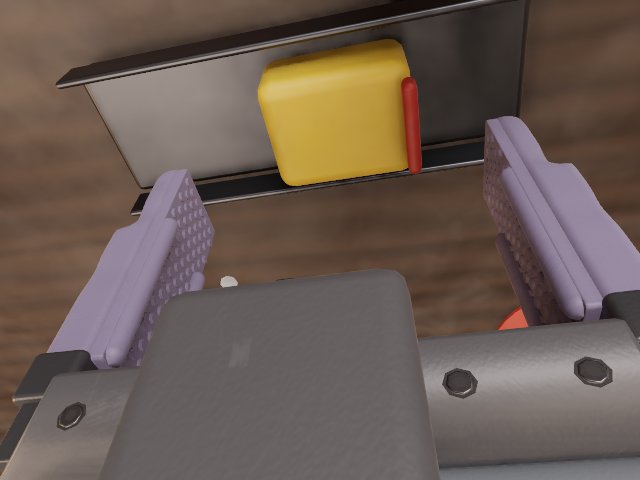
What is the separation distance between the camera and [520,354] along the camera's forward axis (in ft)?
0.22

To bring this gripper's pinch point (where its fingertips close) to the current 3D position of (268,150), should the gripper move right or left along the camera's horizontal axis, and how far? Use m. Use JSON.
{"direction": "left", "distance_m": 0.029}

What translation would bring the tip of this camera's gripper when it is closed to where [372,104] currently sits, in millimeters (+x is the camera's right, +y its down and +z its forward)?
(13, -28, 8)

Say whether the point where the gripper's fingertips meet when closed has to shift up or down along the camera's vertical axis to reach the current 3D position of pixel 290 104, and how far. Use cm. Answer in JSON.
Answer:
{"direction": "up", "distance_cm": 2.8}

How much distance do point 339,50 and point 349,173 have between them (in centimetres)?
4.6

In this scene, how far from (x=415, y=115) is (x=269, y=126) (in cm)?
5.3

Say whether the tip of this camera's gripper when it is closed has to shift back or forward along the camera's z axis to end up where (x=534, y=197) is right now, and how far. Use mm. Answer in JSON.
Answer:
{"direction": "back", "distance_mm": 47}

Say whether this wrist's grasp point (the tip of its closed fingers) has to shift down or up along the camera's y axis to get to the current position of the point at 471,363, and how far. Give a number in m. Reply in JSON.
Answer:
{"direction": "down", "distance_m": 0.038}

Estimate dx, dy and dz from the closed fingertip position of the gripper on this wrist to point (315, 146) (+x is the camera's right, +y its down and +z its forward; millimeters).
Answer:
(-7, -16, 20)

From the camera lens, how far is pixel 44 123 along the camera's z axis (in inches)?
8.76

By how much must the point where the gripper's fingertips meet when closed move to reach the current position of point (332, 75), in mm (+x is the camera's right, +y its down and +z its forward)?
(-1, -37, 4)

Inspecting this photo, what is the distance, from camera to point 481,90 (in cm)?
19.1

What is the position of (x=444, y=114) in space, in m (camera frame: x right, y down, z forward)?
(0.053, -0.053, 0.199)

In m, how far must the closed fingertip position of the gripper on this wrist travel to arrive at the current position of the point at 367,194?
0.09

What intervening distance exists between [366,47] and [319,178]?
5.1cm

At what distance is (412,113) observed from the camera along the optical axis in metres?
0.16

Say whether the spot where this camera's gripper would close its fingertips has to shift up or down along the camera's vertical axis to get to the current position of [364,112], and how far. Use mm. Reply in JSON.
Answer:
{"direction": "up", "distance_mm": 26}

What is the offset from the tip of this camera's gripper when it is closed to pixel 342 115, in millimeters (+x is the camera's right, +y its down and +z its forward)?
(2, -25, 11)

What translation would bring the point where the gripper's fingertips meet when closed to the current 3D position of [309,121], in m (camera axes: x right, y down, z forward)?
(-0.010, -0.023, 0.013)

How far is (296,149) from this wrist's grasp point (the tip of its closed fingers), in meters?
0.03
